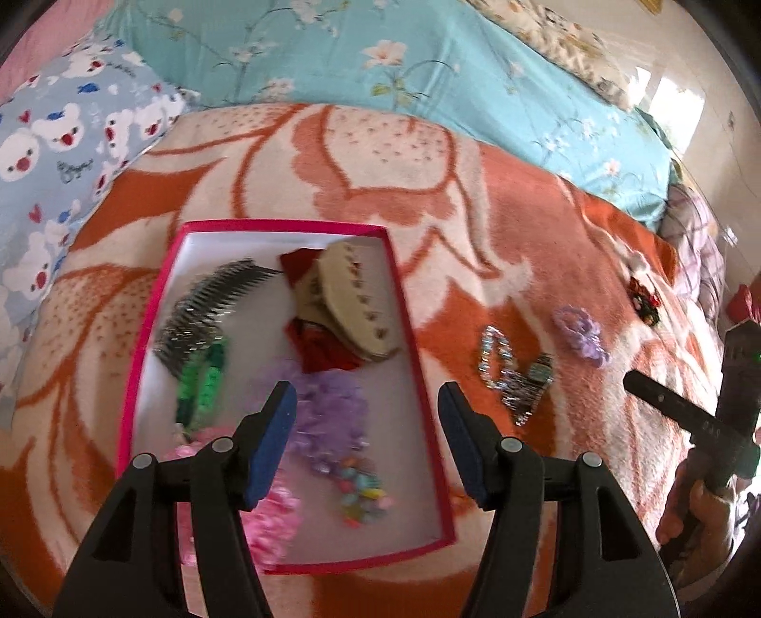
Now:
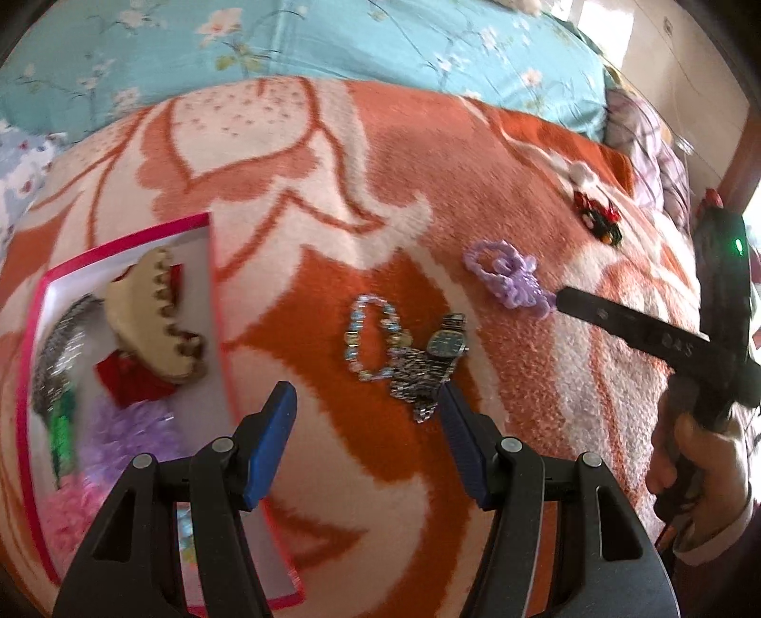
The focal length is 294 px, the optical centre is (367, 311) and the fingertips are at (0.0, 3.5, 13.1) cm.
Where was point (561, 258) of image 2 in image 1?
[614, 329]
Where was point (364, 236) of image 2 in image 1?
[487, 281]
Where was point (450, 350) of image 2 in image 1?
[542, 378]
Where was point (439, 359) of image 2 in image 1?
[535, 382]
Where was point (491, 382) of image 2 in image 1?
[563, 405]
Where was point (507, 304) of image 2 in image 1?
[580, 354]
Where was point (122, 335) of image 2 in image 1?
[330, 309]
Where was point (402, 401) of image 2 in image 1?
[508, 407]
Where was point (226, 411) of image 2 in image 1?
[409, 391]
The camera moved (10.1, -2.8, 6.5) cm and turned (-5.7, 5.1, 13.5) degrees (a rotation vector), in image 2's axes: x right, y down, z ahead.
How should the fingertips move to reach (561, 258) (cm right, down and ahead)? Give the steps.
Match in image 1: (614, 329)
Lens distortion: too large to triangulate
Depth ≈ 26.0 cm
Right of the camera ≈ 20.7 cm
Down from the camera ≈ -5.7 cm
Offset = (right, down, depth) - fingertips = (20.7, -5.7, 26.0) - (0.0, 3.5, 13.1) = (20.7, -9.2, 12.9) cm
Would closing now pinch that exact spot? no
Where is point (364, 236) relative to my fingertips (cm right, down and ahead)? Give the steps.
Match in image 1: (487, 281)
Lens distortion: too large to triangulate
Depth ≈ 27.2 cm
Right of the camera ≈ -0.3 cm
Down from the camera ≈ -7.2 cm
Offset = (right, down, depth) - fingertips = (-0.3, -7.2, 27.2) - (0.0, 3.5, 13.1) = (-0.3, -10.7, 14.1) cm
Would closing now pinch that exact spot? no
